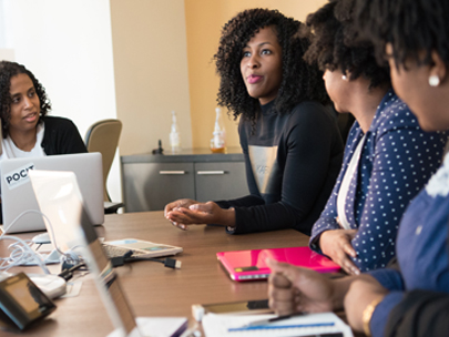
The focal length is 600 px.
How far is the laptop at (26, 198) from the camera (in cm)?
206.4
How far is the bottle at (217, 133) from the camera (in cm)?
423.0
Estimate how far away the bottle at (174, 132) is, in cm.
460.5
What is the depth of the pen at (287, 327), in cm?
100.9
